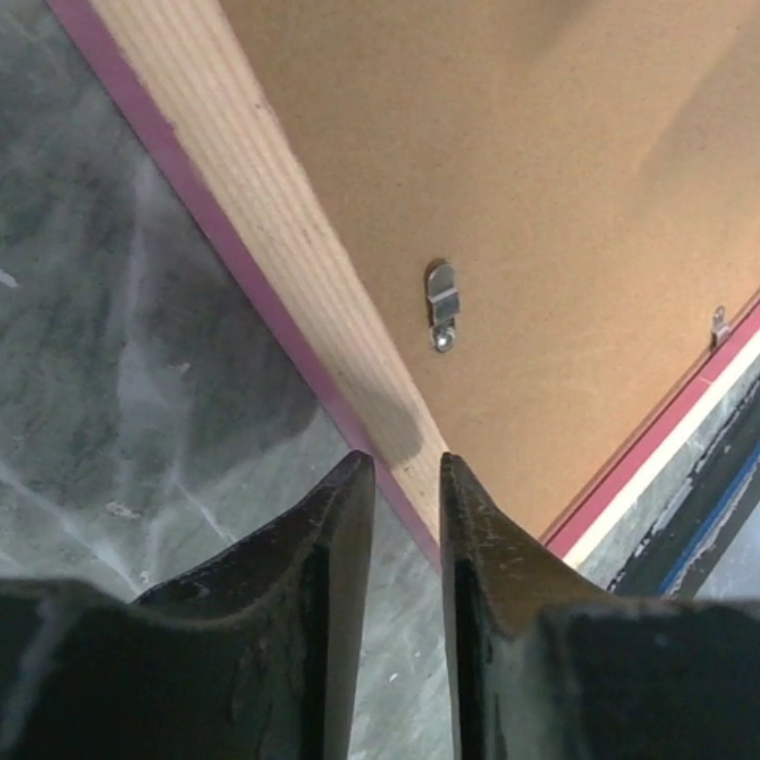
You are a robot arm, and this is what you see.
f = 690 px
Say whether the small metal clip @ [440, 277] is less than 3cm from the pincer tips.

nope

